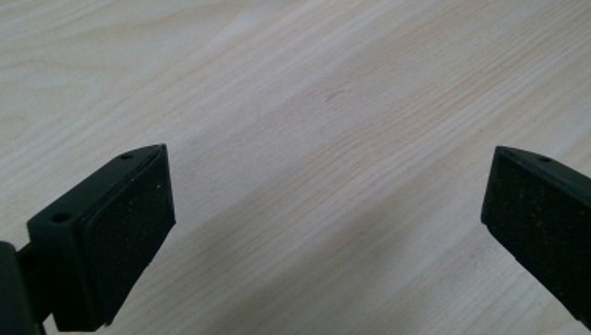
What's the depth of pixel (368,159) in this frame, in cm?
Approx. 13.1 centimetres
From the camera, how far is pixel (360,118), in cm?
Approx. 13.6 centimetres
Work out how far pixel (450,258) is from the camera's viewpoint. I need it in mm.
Approx. 121 millimetres
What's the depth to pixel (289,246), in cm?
Approx. 11.9 centimetres
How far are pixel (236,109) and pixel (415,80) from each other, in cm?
Approx. 7.7 centimetres
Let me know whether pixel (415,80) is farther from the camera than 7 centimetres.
Yes
